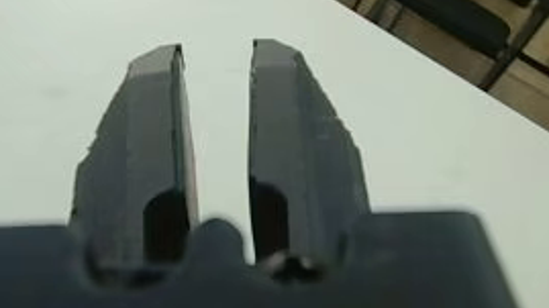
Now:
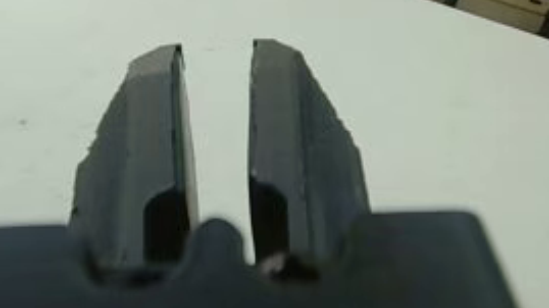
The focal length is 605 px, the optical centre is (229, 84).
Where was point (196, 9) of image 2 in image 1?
[235, 30]
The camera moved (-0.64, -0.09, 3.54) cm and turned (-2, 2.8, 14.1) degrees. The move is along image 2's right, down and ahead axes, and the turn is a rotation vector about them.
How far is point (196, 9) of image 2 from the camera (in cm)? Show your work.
Match in image 1: (235, 30)
Lens distortion: small
With the camera's turn undone = (235, 30) rotated by (2, -2.8, -14.1) degrees = (190, 13)
Parallax in x = 190 - 196 = -6 px, too small to triangulate
Depth by eye ~ 43.8 cm
